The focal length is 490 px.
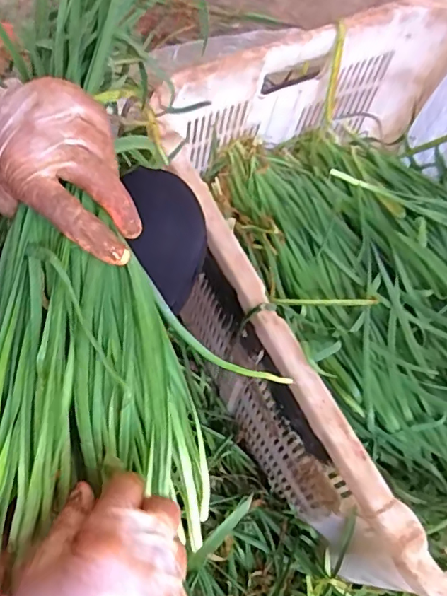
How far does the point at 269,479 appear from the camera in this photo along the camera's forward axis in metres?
0.711

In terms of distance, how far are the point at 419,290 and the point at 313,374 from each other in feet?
0.827

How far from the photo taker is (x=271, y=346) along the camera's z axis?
1.688ft

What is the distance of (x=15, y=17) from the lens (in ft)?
3.979

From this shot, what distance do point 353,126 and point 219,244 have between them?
47.4cm

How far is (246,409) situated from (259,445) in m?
0.061

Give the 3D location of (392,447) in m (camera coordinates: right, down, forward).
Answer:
(0.179, 0.180, 0.591)

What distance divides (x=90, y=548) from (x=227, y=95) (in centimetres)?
64.9

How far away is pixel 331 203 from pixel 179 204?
30.9 centimetres

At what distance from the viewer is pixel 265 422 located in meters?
0.635

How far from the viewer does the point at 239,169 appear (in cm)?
80.0

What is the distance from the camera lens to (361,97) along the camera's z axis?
0.907 metres

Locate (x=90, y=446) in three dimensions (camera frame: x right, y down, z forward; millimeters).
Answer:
(-85, 97, 289)

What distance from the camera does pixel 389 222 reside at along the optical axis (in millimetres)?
753

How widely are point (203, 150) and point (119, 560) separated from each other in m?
0.664

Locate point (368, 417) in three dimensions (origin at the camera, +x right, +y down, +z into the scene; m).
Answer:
(0.153, 0.146, 0.592)

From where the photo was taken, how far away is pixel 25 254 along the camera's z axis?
312mm

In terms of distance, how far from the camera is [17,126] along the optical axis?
12.47 inches
